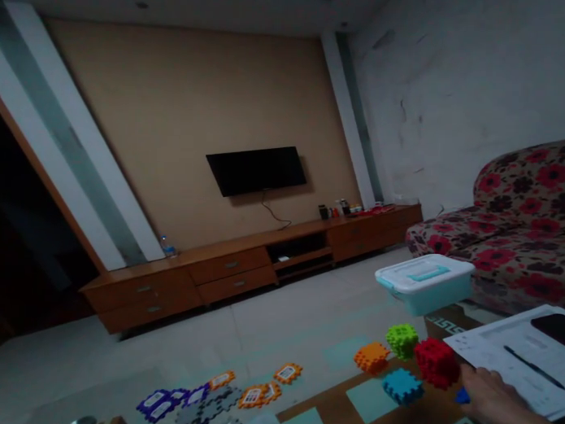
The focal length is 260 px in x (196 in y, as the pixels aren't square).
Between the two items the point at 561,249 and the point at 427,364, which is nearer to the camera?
the point at 427,364

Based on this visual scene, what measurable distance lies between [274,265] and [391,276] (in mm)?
1442

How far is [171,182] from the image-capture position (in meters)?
2.23

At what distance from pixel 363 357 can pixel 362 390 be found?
0.07 metres

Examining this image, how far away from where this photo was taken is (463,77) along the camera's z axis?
154.6 centimetres

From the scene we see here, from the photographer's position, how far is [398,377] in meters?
0.40

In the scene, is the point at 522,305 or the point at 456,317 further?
the point at 522,305

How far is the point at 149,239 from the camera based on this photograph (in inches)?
86.67

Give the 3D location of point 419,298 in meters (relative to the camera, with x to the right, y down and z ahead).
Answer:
(0.349, 0.292, 0.585)

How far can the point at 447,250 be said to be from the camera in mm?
1093

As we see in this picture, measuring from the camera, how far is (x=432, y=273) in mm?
624

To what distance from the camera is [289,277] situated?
208.3 cm

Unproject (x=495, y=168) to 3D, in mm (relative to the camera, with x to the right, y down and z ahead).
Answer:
(1293, -366, 1376)

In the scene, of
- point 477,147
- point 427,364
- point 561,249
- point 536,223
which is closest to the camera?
point 427,364

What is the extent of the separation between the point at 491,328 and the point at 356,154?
2.44 meters

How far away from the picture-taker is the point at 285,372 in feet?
1.78

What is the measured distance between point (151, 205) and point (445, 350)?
2251 millimetres

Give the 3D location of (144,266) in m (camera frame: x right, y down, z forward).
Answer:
(-1.040, 0.575, 2.238)

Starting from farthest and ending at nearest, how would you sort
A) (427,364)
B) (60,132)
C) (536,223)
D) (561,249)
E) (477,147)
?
(60,132), (477,147), (536,223), (561,249), (427,364)

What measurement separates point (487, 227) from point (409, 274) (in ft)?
3.15

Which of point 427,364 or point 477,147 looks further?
point 477,147

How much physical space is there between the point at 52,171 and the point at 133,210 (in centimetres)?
51.9

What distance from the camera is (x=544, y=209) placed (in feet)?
3.70
